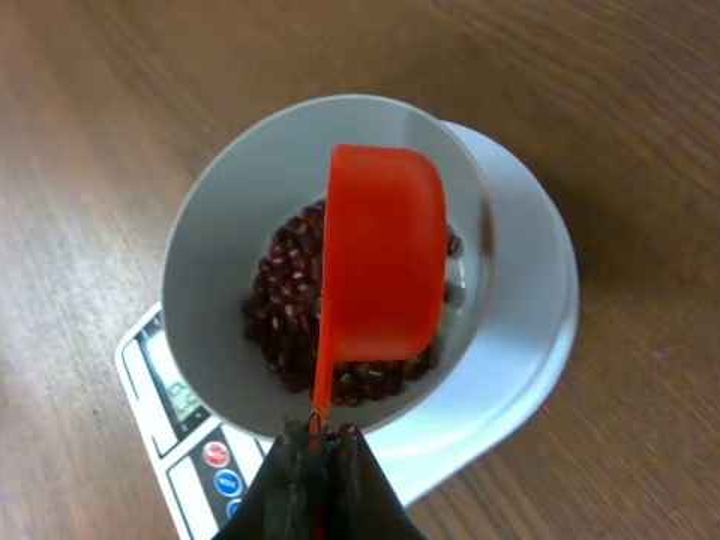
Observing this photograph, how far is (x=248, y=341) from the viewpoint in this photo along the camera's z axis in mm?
193

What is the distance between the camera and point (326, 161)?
19.8 centimetres

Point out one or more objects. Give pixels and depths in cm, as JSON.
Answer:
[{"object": "beans", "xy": [281, 306], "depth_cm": 19.4}, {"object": "scoop", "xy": [377, 257], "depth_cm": 11.2}]

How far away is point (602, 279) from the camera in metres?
0.209

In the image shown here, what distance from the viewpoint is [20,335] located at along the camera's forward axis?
320 millimetres

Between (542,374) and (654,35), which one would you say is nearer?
(542,374)

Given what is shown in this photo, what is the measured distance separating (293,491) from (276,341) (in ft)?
0.423

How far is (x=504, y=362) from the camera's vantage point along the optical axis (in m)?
0.173

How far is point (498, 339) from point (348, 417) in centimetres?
6.0

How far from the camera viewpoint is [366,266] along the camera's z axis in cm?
11.1

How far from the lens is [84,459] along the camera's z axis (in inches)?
10.64

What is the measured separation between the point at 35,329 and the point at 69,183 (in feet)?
0.364

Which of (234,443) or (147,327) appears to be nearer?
(234,443)

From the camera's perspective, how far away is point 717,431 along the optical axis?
0.593 feet

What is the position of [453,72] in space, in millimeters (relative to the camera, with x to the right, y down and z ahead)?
(50, -106, 265)

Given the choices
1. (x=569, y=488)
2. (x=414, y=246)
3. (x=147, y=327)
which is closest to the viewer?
(x=414, y=246)

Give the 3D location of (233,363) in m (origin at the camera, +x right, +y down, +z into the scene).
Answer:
(-0.048, 0.035, 0.181)
